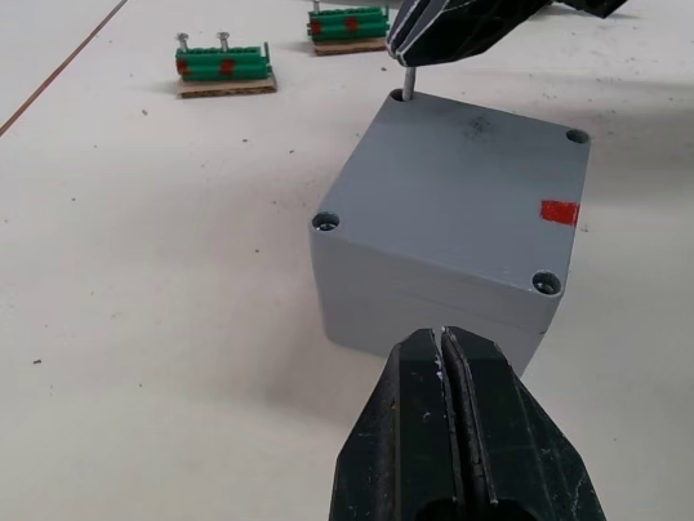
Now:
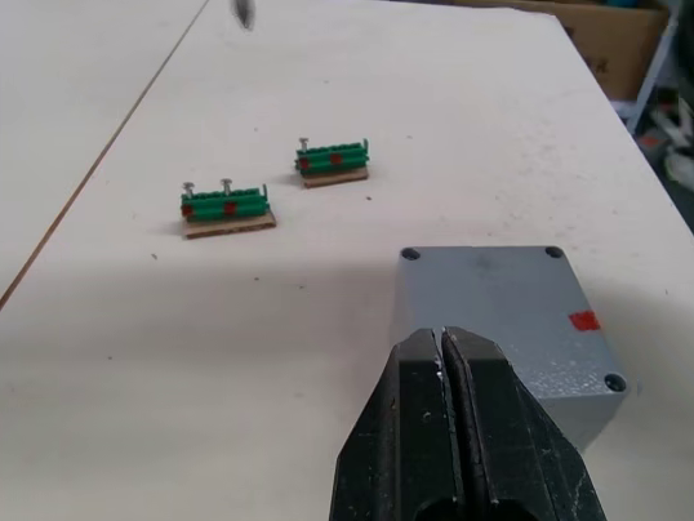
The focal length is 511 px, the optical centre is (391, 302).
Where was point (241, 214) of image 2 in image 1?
[240, 75]
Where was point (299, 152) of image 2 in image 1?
[311, 14]
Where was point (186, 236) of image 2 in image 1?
[180, 95]
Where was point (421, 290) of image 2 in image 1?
[396, 132]
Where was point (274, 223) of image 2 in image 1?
[274, 88]
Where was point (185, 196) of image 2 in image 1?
[179, 50]
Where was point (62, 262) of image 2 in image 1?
[51, 113]
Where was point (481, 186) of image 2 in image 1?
[516, 64]
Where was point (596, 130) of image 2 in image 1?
[670, 13]
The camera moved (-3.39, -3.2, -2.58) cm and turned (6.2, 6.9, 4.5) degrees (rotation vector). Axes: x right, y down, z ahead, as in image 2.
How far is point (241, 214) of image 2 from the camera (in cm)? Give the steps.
Same point in image 1: (240, 75)
Lens distortion: small
Without the rotation = (240, 75) rotated by (-6.2, -6.9, -4.5) degrees = (162, 145)
Shift in x = 162 - 241 = -79 px
Pixels from centre = 162 - 391 = -229 px
Depth = (focal length * move right - pixels from centre * move ahead) / shift = (511 * (-3.39) - (-229) * (-2.58)) / (-79) = (-1732.29 - 590.82) / (-79) = -2323.11 / (-79) = 29.4 cm
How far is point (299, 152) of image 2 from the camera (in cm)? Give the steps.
Same point in image 1: (311, 14)
Lens distortion: small
Without the rotation = (311, 14) rotated by (-6.2, -6.9, -4.5) degrees = (232, 85)
Shift in x = 232 - 299 = -67 px
Pixels from centre = 232 - 391 = -159 px
Depth = (focal length * move right - pixels from centre * move ahead) / shift = (511 * (-3.39) - (-159) * (-2.58)) / (-67) = (-1732.29 - 410.22) / (-67) = -2142.51 / (-67) = 32.0 cm
